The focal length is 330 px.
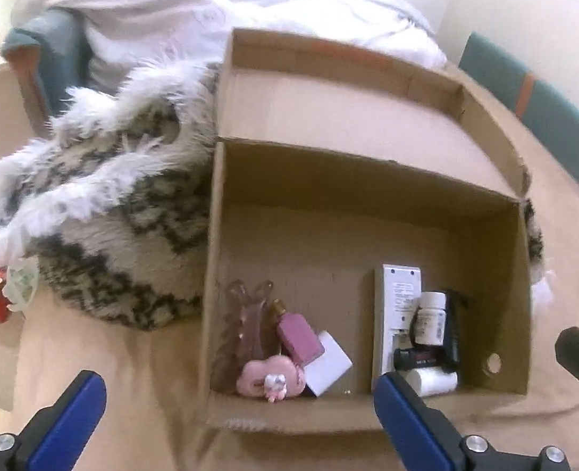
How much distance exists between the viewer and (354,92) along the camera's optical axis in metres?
0.33

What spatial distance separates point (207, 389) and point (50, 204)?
8.05 inches

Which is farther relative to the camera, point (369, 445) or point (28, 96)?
point (28, 96)

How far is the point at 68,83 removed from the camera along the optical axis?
14.38 inches

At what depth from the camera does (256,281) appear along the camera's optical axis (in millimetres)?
288

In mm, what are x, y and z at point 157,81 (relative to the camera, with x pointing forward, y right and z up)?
(232, -102, 130)

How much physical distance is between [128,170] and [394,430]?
25.3 centimetres

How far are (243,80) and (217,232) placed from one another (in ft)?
0.59

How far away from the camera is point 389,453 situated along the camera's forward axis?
23.6 cm

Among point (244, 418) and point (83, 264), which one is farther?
point (83, 264)

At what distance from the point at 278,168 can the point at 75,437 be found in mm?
214

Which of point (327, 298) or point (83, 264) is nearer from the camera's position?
point (83, 264)

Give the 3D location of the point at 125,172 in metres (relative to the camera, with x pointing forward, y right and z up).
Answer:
(0.240, -0.130, 0.054)

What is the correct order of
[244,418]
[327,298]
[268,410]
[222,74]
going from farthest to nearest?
[327,298] → [222,74] → [268,410] → [244,418]

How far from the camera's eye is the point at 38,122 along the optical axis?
36.6cm

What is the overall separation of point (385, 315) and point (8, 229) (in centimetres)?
36.3

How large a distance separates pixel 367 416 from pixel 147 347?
19.2 cm

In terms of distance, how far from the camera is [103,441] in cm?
19.1

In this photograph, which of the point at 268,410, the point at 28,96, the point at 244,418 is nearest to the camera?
the point at 244,418

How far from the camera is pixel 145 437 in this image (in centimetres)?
20.3

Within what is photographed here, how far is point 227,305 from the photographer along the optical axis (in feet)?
0.90

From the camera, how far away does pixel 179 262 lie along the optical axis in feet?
0.82

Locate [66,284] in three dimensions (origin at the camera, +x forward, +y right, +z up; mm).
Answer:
(245, -201, -40)
